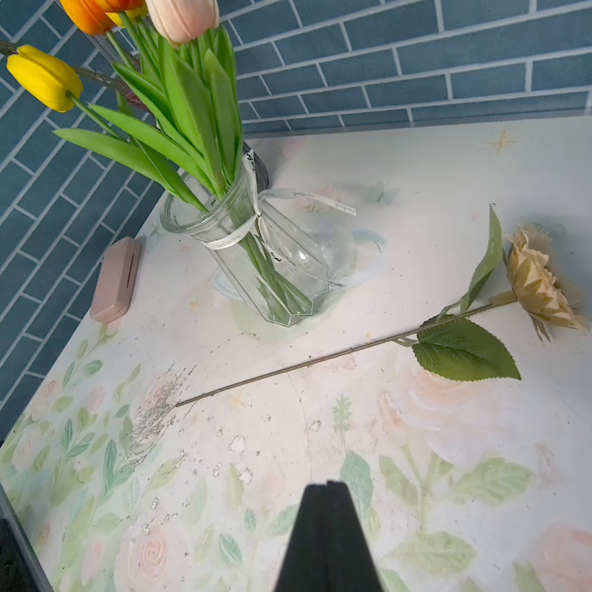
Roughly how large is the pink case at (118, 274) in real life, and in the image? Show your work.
True span ~ 16.0 cm
Endpoints: (106, 323), (128, 237)
Span in pixels = sqrt((128 - 106)**2 + (323 - 237)**2) = 89 px
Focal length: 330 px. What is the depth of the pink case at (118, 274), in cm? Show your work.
Distance from the camera = focal length * true span / span in pixels = 330 * 16.0 / 89 = 59.3 cm
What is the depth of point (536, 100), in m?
0.40
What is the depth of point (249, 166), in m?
0.28
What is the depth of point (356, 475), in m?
0.31
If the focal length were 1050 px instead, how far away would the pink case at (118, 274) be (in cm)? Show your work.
Distance from the camera = focal length * true span / span in pixels = 1050 * 16.0 / 89 = 188.8 cm
